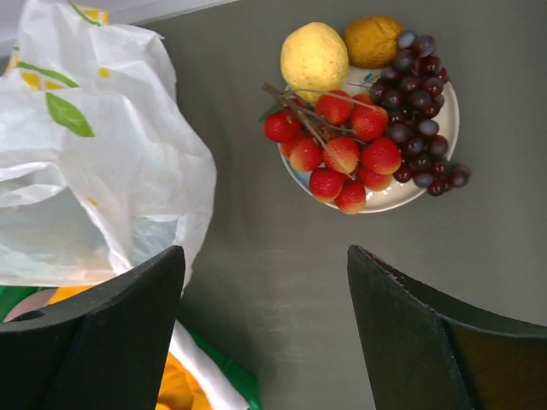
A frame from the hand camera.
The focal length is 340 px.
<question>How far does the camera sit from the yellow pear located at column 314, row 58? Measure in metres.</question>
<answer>0.343 m</answer>
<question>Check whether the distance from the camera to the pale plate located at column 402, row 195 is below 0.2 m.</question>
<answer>no</answer>
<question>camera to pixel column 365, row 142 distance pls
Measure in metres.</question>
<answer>0.347 m</answer>
